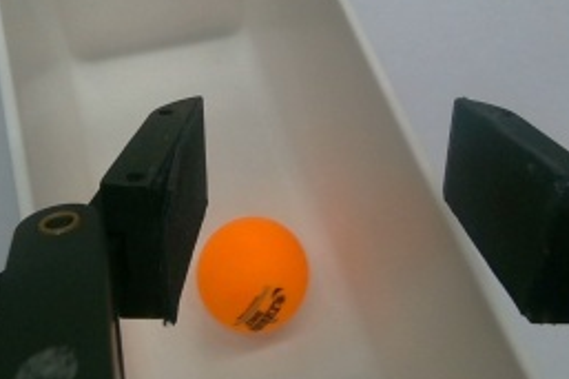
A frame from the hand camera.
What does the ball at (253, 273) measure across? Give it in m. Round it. Roughly 0.04 meters.
